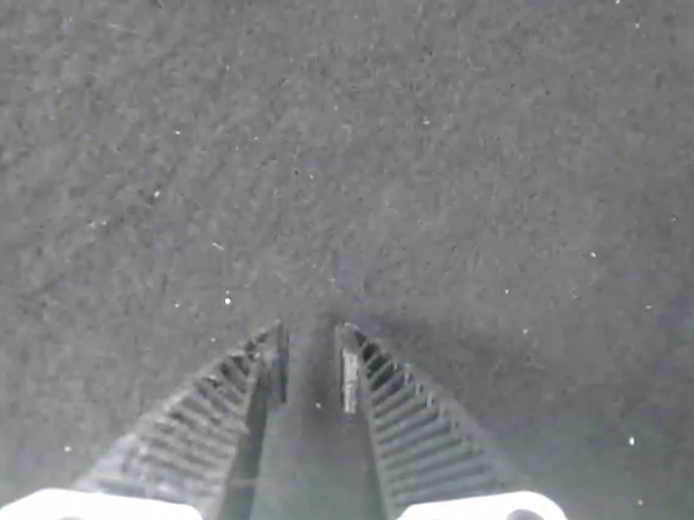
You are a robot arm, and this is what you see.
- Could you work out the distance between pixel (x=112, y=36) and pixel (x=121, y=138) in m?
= 0.030
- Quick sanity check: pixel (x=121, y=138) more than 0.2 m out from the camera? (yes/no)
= no
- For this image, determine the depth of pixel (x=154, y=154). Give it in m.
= 0.158
